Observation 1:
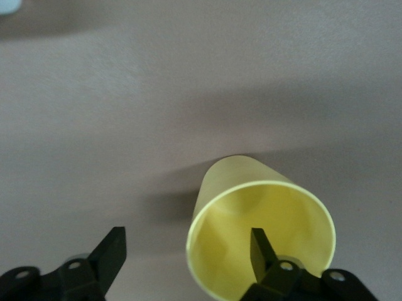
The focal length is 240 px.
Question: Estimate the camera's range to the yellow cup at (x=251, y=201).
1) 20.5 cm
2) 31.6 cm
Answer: 1

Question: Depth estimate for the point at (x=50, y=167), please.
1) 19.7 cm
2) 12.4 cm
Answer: 1

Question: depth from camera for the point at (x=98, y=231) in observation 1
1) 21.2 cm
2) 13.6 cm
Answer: 1

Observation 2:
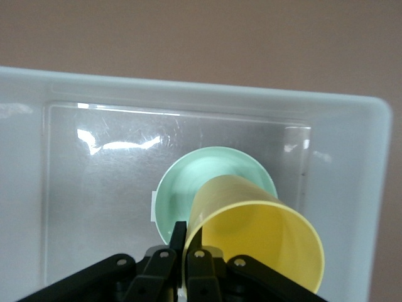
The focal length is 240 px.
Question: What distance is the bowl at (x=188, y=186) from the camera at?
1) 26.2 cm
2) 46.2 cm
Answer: 1

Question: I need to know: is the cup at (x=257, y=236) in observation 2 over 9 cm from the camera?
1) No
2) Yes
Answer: 2

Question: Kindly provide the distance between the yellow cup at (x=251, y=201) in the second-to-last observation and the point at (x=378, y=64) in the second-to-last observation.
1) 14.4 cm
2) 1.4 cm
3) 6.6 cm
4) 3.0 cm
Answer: 1

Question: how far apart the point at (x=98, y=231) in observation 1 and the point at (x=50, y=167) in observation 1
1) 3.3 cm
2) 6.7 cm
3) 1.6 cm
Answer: 2

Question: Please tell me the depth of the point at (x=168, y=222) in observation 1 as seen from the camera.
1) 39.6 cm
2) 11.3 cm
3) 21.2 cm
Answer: 3

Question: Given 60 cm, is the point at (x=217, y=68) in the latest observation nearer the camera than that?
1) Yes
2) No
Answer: 1

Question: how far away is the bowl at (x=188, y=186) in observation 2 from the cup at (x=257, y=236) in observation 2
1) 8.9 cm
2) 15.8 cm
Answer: 1

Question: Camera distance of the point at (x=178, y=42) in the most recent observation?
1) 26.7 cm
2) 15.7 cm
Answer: 1

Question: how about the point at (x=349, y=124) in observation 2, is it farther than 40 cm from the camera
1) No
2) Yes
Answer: 1

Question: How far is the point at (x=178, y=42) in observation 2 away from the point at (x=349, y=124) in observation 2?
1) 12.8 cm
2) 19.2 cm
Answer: 2

